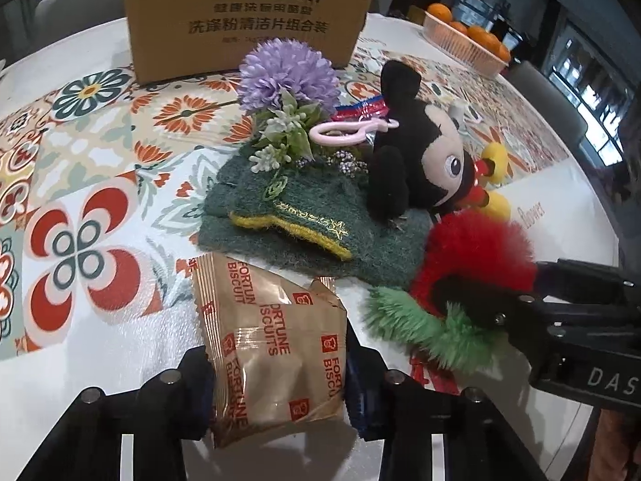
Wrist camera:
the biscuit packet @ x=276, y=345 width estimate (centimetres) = 4.8
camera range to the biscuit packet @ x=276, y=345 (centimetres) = 7.9
